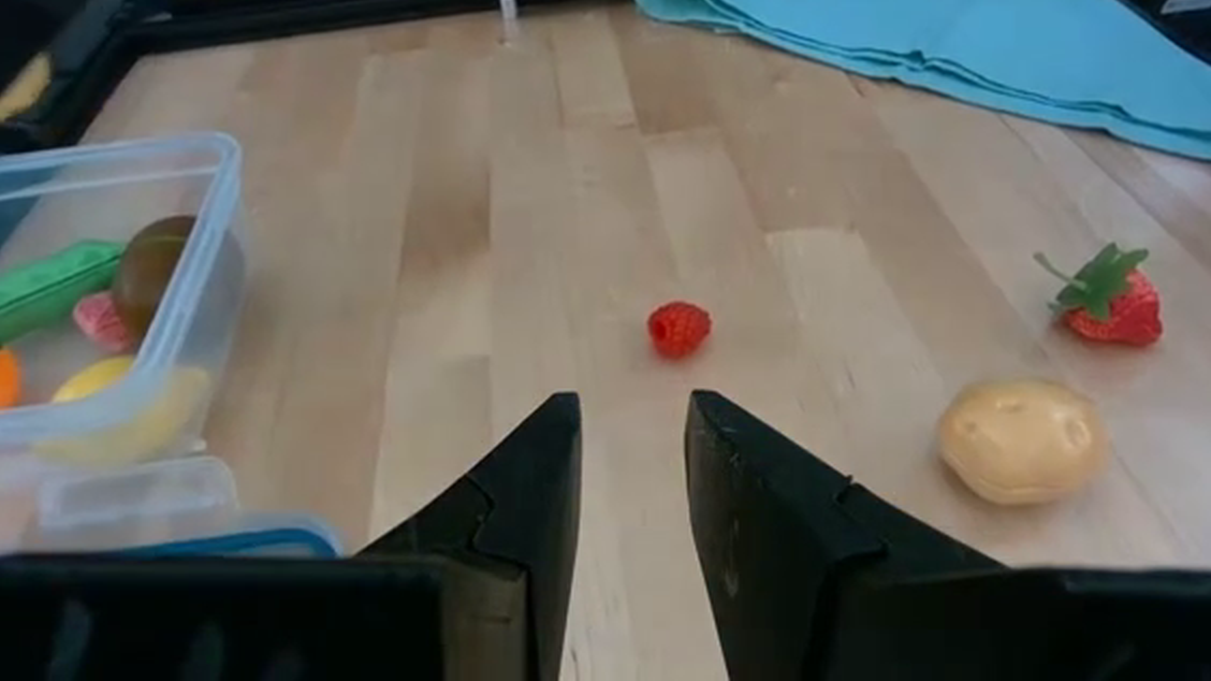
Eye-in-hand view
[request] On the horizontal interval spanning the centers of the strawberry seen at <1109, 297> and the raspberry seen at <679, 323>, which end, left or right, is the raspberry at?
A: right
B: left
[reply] B
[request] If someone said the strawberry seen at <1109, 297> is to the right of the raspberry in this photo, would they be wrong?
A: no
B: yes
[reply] A
